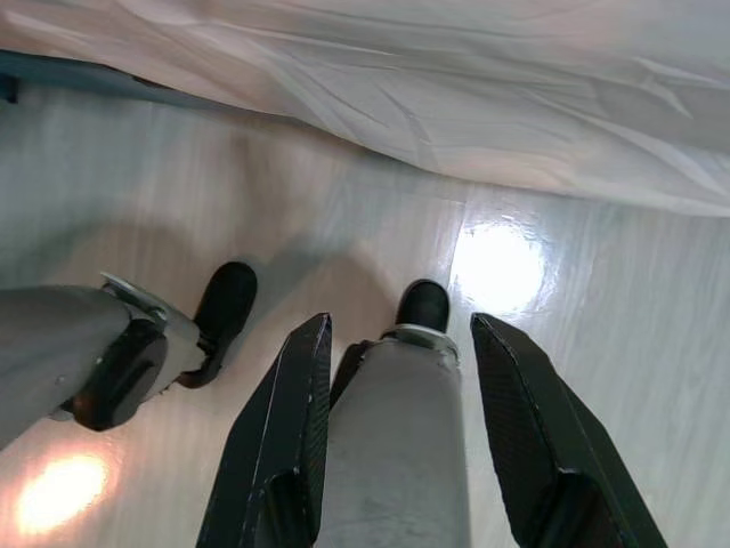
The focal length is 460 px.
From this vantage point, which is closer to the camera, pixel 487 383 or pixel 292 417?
pixel 292 417

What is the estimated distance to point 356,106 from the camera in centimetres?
29.4

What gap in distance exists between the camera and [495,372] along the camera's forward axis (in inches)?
3.76

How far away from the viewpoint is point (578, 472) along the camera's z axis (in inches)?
2.65

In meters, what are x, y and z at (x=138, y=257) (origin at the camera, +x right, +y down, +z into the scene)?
(-0.318, -0.018, 0.654)

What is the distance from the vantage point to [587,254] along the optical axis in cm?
60.6

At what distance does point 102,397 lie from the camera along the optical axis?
1.001 feet

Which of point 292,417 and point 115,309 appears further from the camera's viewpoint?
point 115,309

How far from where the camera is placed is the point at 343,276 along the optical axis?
25.03 inches

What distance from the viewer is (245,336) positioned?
2.161ft

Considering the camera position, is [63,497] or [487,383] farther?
[63,497]

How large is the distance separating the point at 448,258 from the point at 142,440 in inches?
20.72

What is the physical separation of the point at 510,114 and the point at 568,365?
449 millimetres

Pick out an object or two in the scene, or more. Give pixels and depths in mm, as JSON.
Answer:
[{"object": "floor", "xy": [638, 319], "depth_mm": 609}]

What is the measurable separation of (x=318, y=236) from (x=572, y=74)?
1.451 feet

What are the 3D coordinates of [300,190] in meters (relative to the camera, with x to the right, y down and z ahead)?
(-0.085, -0.108, 0.626)

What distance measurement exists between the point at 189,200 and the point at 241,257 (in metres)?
0.106

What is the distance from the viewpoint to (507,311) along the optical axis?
620mm
